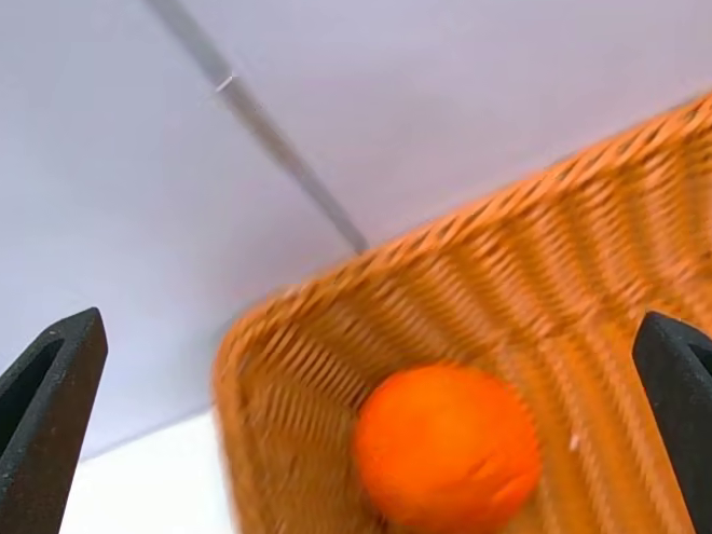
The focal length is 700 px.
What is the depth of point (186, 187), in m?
0.237
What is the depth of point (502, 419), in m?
0.270
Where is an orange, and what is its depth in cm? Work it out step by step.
Location: (447, 454)
Opposite edges: (354, 450), (538, 450)
Apparent size = 538 - 354 = 184 px
Physical size ≈ 7.3 cm
Depth = focal length · physical size / apparent size = 700 · 7.3 / 184 = 27.8 cm
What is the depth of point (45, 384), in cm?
10.4
